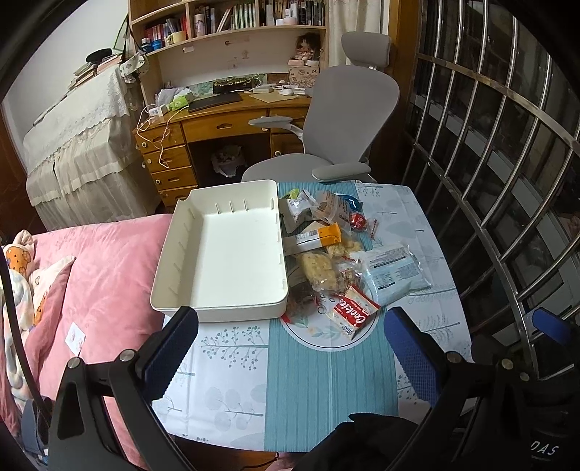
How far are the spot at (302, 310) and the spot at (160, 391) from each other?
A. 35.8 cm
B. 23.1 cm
A
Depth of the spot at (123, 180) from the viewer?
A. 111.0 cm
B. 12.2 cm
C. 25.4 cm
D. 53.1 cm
A
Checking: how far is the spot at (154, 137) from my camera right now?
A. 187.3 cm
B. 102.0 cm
B
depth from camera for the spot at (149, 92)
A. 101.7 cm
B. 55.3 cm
A
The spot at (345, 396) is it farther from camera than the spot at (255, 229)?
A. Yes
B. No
B
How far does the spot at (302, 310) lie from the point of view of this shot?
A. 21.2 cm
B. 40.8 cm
B
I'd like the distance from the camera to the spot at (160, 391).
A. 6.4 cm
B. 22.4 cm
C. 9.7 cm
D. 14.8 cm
A
